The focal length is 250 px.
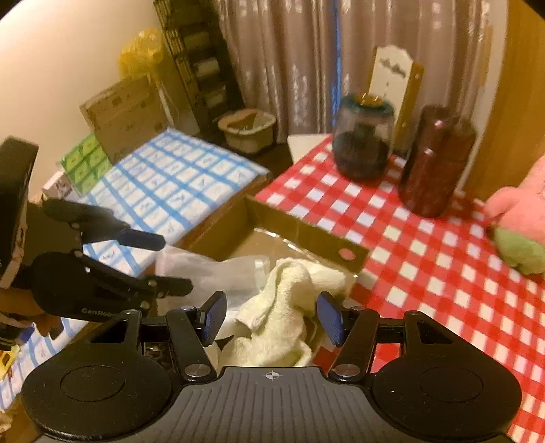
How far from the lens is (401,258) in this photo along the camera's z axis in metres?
0.38

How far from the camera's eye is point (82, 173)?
3.452 feet

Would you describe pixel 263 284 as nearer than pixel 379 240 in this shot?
Yes

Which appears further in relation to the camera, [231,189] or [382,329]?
[231,189]

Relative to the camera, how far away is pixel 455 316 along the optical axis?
0.30 meters

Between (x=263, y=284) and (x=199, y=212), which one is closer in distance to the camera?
(x=263, y=284)

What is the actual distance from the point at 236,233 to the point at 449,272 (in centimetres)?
36.3

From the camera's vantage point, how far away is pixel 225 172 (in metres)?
1.01

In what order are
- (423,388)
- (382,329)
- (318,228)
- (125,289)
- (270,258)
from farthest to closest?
(270,258), (318,228), (125,289), (382,329), (423,388)

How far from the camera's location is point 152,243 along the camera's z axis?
24.7 cm

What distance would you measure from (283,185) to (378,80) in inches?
34.00

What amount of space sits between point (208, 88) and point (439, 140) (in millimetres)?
1976

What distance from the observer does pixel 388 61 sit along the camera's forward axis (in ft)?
2.62

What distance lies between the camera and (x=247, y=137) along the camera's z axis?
5.664 ft

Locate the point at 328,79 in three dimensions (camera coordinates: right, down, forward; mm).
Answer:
(345, -941, 1298)

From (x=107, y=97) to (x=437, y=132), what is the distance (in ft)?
4.70

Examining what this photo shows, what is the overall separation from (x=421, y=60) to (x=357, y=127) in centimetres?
101.5

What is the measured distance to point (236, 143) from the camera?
182.2 cm

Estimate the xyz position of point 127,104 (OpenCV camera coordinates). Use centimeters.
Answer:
(-79.2, -72.1, 109.6)

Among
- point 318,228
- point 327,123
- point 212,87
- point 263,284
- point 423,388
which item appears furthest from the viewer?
point 212,87

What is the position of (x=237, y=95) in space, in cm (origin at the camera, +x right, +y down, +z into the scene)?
(-29.0, -121.0, 194.7)

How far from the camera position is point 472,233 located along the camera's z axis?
38.1cm

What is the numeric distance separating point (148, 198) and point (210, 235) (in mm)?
759
